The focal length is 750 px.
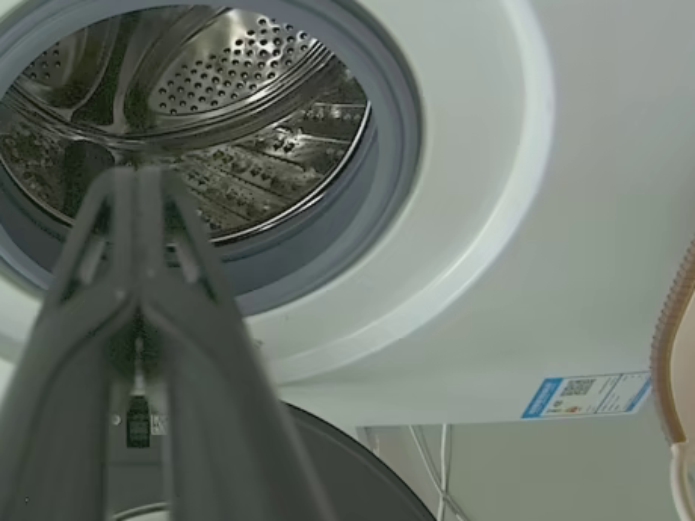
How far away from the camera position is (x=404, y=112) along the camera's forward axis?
0.530 metres

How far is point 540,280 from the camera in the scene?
0.669m

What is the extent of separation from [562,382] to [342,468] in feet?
0.804

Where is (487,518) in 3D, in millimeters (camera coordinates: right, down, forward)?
(195, 383, 1296)

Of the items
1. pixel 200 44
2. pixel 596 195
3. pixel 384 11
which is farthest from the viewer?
pixel 200 44

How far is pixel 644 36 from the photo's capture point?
509mm

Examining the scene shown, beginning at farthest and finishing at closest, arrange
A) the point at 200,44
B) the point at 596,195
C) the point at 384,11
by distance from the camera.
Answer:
the point at 200,44 → the point at 596,195 → the point at 384,11

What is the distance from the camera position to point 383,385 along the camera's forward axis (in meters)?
0.740

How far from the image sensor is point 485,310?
2.241 ft

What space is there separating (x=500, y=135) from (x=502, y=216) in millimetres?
76

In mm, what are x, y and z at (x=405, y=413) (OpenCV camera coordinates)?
(48, 142, 783)

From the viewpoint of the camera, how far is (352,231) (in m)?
0.606

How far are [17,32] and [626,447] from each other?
79.1 centimetres

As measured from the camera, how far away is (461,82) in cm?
52.0

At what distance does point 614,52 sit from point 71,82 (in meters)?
0.567

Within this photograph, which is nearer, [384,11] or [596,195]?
[384,11]

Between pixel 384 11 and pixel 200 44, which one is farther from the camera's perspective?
pixel 200 44

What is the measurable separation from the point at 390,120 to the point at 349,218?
0.335 feet

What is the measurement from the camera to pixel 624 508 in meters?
0.961

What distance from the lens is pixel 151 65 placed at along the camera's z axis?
83.2cm

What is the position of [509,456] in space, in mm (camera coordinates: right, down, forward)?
(213, 270, 1206)

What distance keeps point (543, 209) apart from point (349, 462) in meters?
0.254
